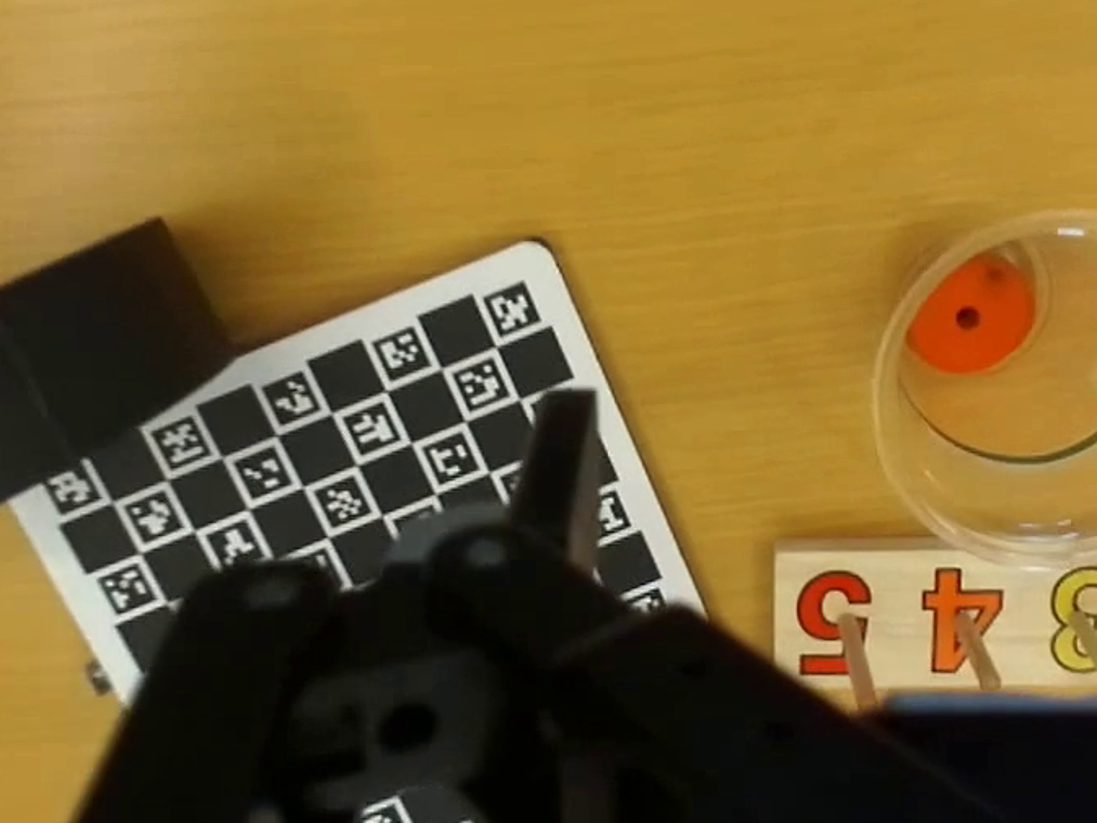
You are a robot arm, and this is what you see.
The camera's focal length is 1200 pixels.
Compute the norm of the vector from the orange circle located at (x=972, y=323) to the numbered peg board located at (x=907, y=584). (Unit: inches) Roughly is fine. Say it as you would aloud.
four inches

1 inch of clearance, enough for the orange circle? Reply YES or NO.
NO

